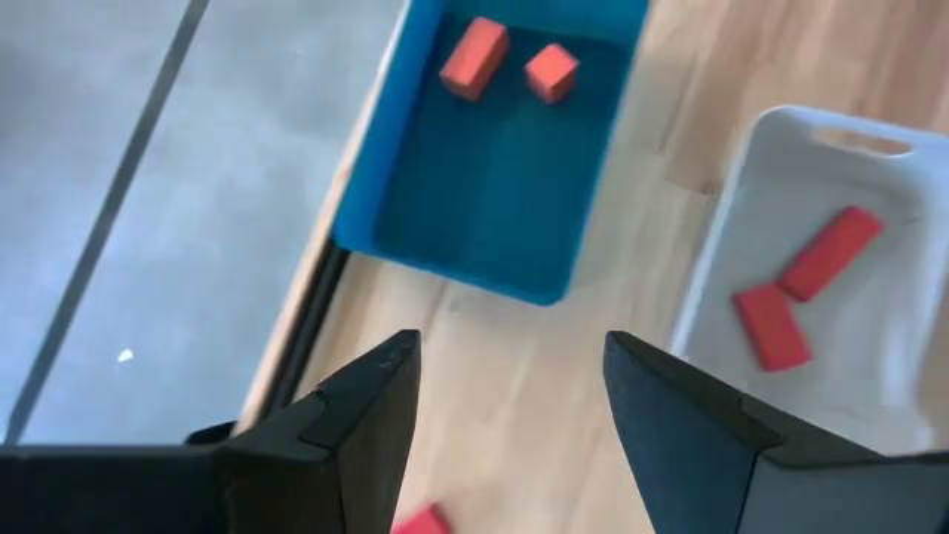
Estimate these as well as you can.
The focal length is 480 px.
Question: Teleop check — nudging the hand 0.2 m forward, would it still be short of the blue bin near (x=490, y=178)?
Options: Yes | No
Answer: Yes

